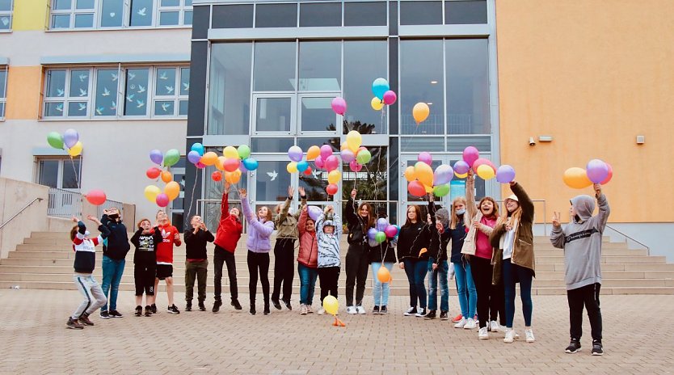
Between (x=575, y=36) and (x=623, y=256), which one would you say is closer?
(x=623, y=256)

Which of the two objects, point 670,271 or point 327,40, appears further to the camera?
point 327,40

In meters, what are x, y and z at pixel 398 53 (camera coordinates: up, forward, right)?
(4.31, 17.88, 1.99)

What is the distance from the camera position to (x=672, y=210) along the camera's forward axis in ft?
53.3

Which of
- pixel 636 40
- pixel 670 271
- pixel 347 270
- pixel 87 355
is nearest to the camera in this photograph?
pixel 87 355

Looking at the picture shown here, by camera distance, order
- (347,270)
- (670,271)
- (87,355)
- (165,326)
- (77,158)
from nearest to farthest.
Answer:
(87,355) < (165,326) < (347,270) < (670,271) < (77,158)

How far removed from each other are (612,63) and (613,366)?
13.7 m

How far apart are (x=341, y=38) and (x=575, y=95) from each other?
7.51 meters

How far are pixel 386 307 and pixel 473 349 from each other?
11.3ft

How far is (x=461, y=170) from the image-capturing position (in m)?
8.62

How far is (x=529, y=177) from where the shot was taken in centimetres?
1655

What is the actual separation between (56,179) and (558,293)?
18761mm

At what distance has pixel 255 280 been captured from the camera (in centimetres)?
941

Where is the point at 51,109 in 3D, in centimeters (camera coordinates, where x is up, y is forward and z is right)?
(313, 2230, -1148)

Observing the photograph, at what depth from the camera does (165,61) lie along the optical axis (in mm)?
21828

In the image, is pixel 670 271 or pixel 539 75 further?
pixel 539 75

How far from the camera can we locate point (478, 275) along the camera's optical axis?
7316 mm

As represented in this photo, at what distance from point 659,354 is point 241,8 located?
16.1m

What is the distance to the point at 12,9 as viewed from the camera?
2269 centimetres

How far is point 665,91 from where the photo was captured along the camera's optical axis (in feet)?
54.3

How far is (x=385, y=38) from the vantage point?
59.1ft

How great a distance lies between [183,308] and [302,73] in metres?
10.1

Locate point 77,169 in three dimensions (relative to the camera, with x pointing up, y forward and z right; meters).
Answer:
(0.71, 21.77, -10.19)
